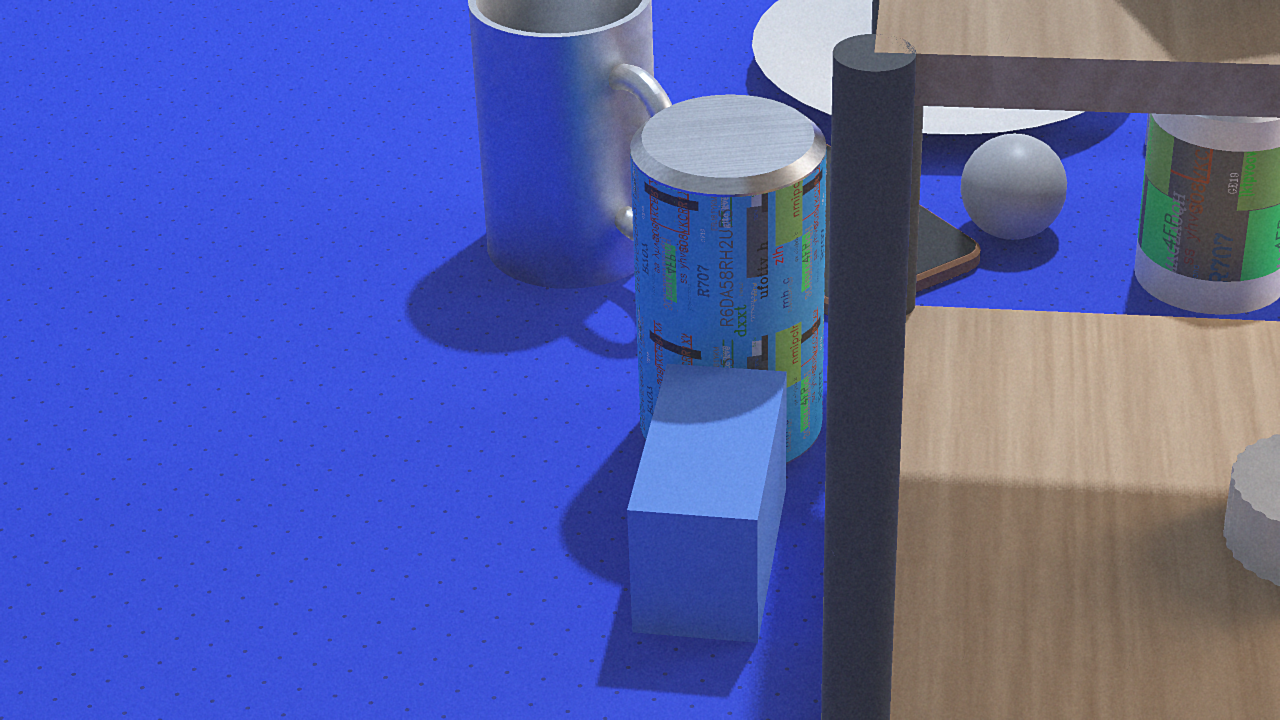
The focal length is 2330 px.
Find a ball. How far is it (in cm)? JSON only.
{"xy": [1013, 186], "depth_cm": 92.5}
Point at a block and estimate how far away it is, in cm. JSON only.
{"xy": [708, 503], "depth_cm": 73.1}
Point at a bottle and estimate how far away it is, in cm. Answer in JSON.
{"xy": [1211, 213], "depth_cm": 87.9}
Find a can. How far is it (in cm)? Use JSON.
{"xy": [731, 248], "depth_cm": 76.7}
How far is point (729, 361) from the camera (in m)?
0.79
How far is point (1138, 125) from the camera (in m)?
1.03
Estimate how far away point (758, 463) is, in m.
0.75
